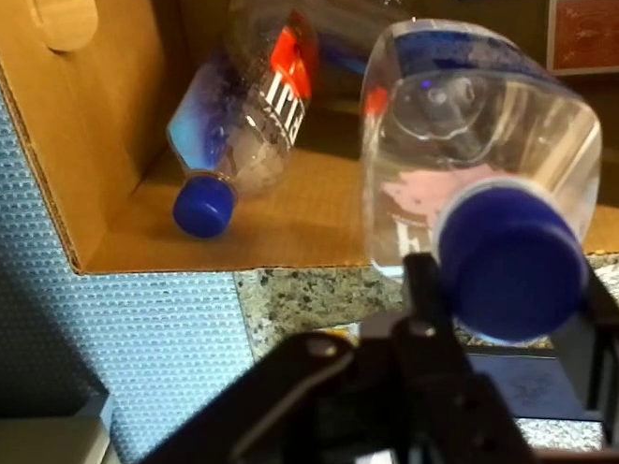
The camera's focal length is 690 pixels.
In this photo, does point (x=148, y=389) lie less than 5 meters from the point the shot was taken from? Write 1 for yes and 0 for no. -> 1
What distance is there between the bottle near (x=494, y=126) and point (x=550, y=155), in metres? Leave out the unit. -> 0.017
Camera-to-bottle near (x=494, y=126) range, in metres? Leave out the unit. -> 0.180
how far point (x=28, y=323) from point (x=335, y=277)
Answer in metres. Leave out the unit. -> 1.621
